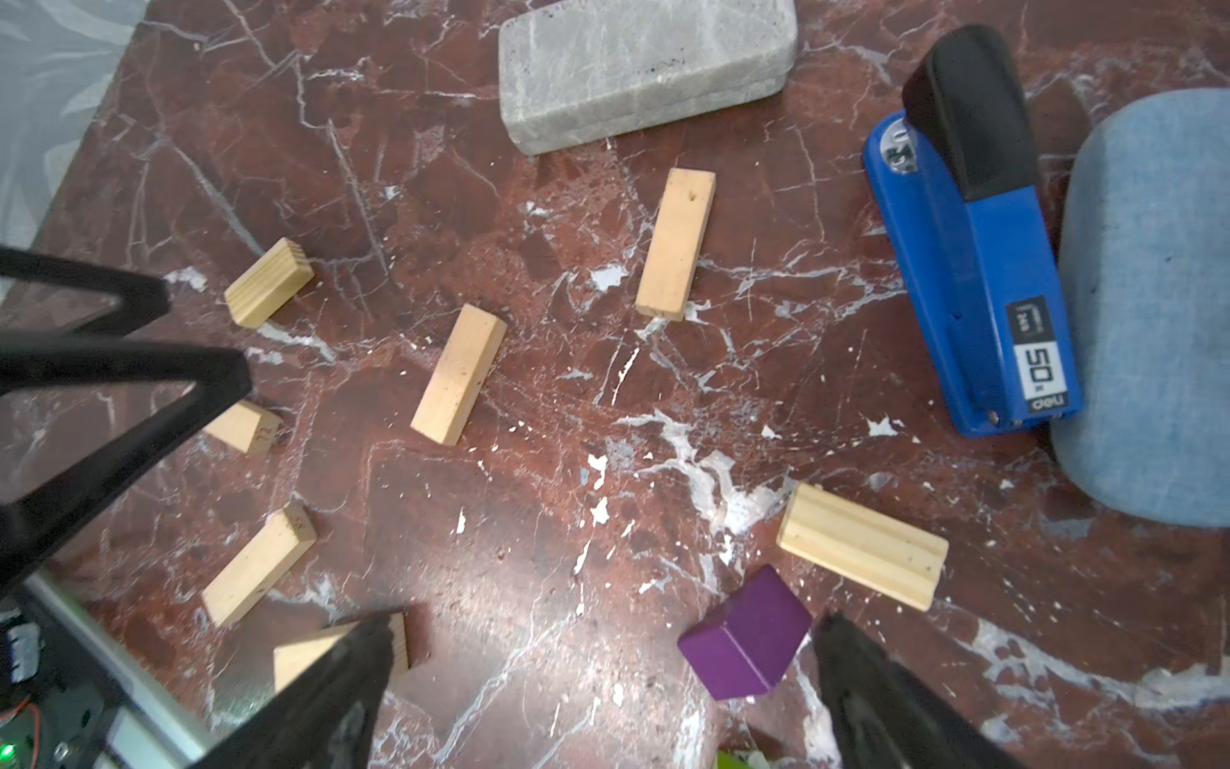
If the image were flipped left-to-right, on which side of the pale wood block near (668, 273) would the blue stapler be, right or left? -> left
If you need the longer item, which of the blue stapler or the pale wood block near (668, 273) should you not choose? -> the pale wood block
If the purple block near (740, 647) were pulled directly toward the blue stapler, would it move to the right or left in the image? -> right
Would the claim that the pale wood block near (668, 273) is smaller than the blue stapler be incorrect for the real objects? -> no
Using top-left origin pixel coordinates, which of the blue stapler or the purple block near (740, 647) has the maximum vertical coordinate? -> the purple block
